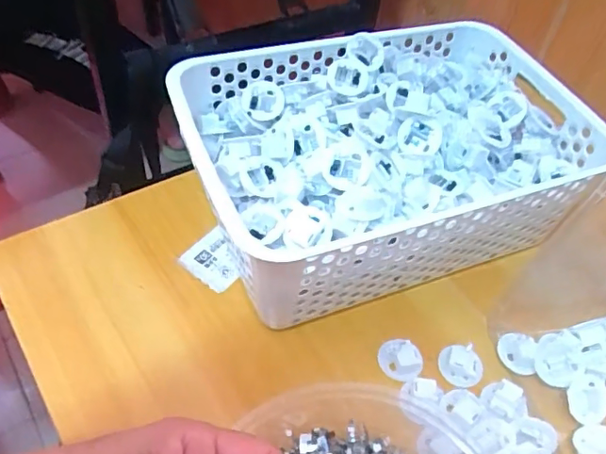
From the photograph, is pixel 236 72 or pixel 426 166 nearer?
pixel 426 166

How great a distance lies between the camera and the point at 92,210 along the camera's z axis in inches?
18.40

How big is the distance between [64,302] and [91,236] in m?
0.062

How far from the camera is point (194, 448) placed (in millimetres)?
249

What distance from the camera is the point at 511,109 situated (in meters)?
0.461

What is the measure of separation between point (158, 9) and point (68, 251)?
39.28 inches

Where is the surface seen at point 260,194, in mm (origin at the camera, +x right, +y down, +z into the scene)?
(-30, -23, 385)

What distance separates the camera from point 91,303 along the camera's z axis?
414mm

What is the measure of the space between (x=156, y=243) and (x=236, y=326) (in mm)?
100

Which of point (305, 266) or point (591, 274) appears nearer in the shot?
point (305, 266)

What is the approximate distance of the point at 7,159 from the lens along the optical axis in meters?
1.198

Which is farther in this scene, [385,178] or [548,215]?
[548,215]

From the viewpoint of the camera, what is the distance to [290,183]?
0.384 meters

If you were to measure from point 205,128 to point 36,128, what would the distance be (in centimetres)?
90.7

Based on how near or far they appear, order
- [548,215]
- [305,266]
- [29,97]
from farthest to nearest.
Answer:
[29,97]
[548,215]
[305,266]

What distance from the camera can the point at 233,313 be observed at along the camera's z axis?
1.357 ft

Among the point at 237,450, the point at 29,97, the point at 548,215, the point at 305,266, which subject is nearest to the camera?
the point at 237,450

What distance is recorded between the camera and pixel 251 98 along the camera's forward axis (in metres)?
0.436

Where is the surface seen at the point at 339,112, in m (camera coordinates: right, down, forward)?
(0.028, -0.087, 0.412)

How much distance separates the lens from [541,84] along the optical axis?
46.5 centimetres

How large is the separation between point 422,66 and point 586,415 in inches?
11.85

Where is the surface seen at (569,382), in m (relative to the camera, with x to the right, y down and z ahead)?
(0.189, 0.110, 0.372)

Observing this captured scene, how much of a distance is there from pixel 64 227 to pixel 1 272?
0.057 meters
